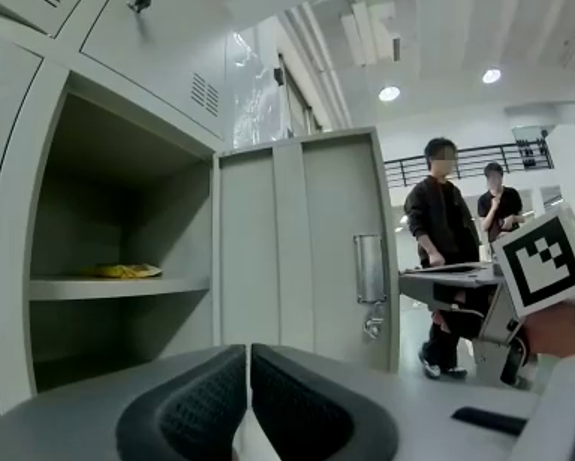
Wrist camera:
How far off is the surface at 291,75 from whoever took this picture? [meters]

It's 4.136 m away.

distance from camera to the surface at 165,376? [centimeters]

6.3 cm from the camera.

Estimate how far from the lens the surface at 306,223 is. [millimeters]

335 mm or so.

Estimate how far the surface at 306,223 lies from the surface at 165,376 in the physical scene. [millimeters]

roughly 287 mm

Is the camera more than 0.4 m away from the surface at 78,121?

No

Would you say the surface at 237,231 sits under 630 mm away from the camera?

Yes

